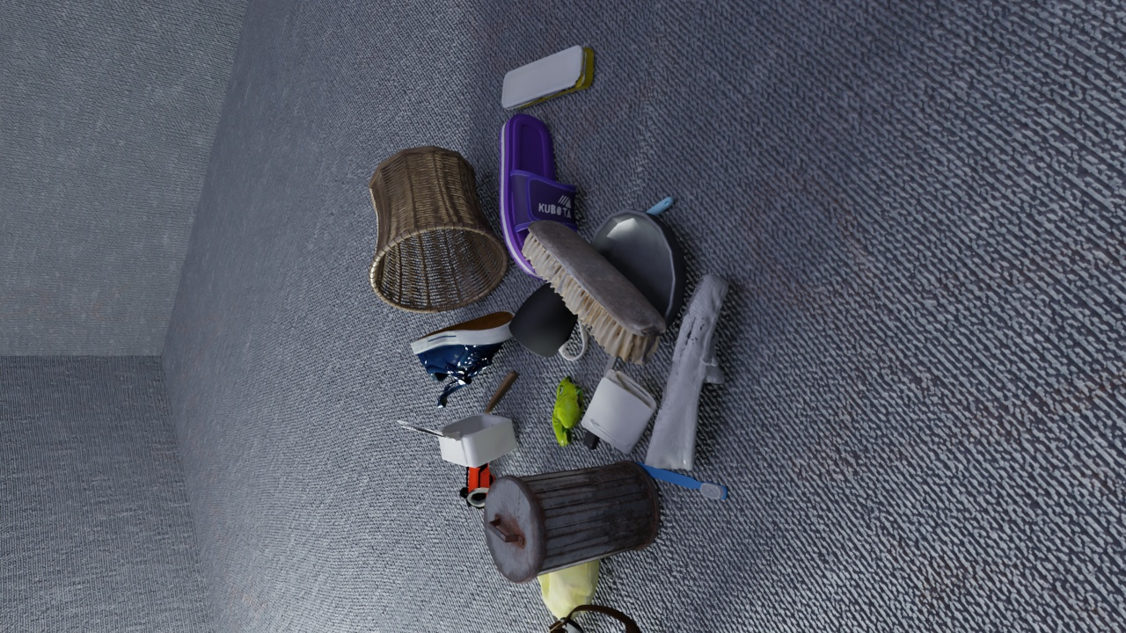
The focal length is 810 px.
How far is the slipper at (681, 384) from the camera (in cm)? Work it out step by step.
Edges: (719, 275), (668, 470)
Actual size parallel to the image plane ≈ 24.2 cm
Size in the image = √((719 - 668)² + (470 - 275)²) = 202 px
Depth = focal length × actual size / size in the image = 810 × 24.2 / 202 = 97.0 cm
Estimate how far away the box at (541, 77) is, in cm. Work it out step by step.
Edges: (501, 91), (594, 62)
Actual size parallel to the image plane ≈ 15.1 cm
Size in the image = √((594 - 501)² + (91 - 62)²) = 97 px
Depth = focal length × actual size / size in the image = 810 × 15.1 / 97 = 126.1 cm
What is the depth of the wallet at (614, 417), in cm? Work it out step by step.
Edges: (637, 383), (602, 440)
Actual size parallel to the image plane ≈ 9.0 cm
Size in the image = √((637 - 602)² + (440 - 383)²) = 67 px
Depth = focal length × actual size / size in the image = 810 × 9.0 / 67 = 108.8 cm
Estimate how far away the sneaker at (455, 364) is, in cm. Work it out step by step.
Edges: (418, 359), (513, 316)
Actual size parallel to the image plane ≈ 17.7 cm
Size in the image = √((513 - 418)² + (359 - 316)²) = 104 px
Depth = focal length × actual size / size in the image = 810 × 17.7 / 104 = 137.9 cm
